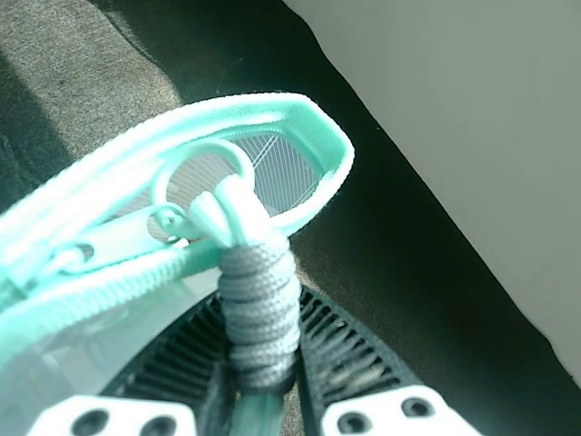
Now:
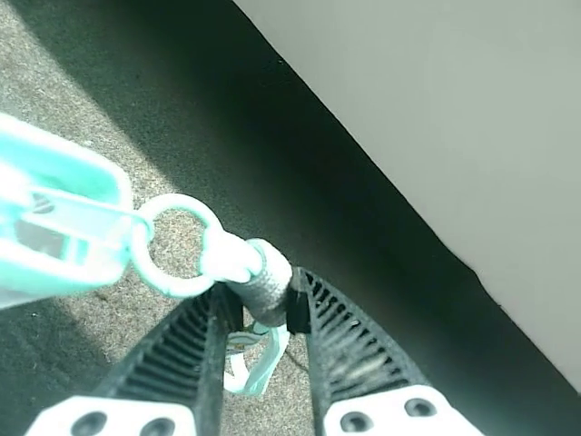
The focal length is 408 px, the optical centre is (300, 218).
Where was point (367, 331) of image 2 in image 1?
on the gripper
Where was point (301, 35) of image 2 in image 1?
[437, 154]
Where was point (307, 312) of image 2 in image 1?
on the gripper
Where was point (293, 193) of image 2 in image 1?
[410, 289]
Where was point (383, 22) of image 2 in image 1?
[518, 160]
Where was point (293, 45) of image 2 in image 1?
[427, 160]
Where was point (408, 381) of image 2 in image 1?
on the gripper
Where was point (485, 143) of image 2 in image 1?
out of view
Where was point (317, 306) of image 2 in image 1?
on the gripper
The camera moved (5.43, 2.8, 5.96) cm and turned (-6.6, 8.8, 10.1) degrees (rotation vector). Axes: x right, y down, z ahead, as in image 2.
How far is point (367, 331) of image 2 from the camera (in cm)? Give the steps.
Same point in image 1: it moves with the camera, so can't triangulate
Depth by eye ≈ 10.0 cm
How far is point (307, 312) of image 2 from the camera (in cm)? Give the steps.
Same point in image 1: it moves with the camera, so can't triangulate
Depth by eye ≈ 11.1 cm
